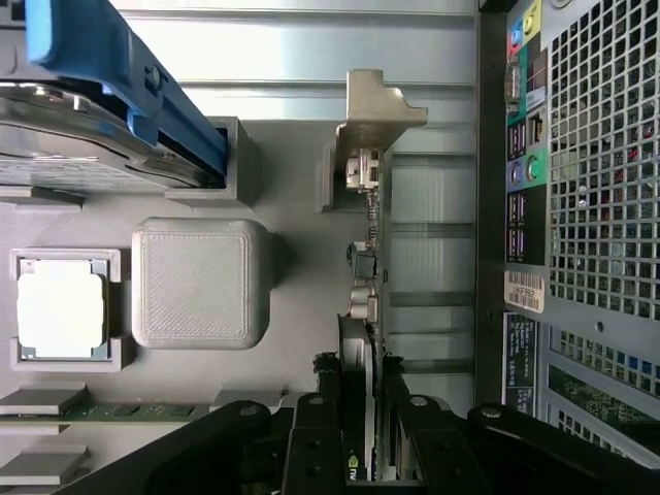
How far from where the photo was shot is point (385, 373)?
5.46 inches

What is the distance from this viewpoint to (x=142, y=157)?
0.12 metres

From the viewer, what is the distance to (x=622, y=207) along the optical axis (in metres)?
0.13

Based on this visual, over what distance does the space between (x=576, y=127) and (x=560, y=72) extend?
1.06 inches

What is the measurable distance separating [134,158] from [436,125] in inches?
6.47

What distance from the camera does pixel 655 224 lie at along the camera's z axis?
121 millimetres

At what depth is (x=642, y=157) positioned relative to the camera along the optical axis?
0.410 feet

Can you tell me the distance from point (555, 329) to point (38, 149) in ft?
0.74

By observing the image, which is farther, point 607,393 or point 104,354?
point 104,354

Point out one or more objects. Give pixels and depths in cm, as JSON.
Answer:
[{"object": "gpu", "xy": [369, 268], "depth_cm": 14.6}, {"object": "processor", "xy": [62, 305], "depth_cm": 20.7}]

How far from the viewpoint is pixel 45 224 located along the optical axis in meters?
0.22

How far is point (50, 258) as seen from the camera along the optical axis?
8.25 inches

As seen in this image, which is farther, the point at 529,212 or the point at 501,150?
the point at 501,150

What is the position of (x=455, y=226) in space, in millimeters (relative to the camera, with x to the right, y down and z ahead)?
(71, -15, 228)

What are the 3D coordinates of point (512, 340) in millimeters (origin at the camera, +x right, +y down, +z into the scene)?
(98, 47, 217)

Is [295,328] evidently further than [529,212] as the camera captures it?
Yes

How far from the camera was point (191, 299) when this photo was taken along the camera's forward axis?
0.276ft

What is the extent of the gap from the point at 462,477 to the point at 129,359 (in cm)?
19.8
